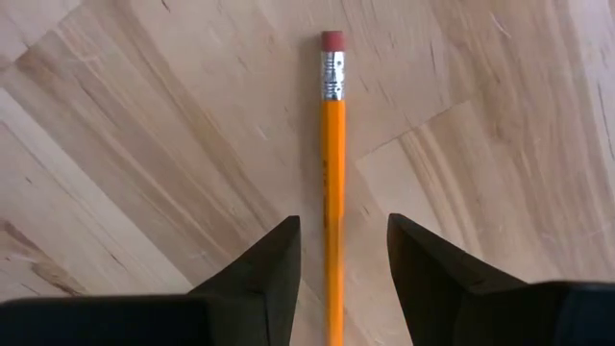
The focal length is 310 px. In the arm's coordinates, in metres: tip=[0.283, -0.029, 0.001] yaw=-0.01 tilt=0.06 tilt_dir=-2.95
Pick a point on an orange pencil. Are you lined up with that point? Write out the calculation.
Orange pencil: pixel (333, 173)
Going straight down, the gripper lands at: (342, 212)
Error right in the image: about -0.003 m
Error up in the image: about 0.016 m
Image right, in the arm's axes = (cos(yaw), sin(yaw)) = (cos(-0.01), sin(-0.01)) = (1.000, -0.010)
Image up, in the arm's axes = (-sin(yaw), cos(yaw)) = (0.010, 1.000)
Move = error right * image right + error up * image up = -0.003 * (1.000, -0.010) + 0.016 * (0.010, 1.000) = (-0.003, 0.016) m
Target = tip + move = (0.283, -0.029) + (-0.003, 0.016) = (0.280, -0.013) m
Distance to move = sqrt((-0.003)^2 + 0.016^2) = 0.016 m
Lined up (within 0.02 m)? 0.016 < 0.02, so yes
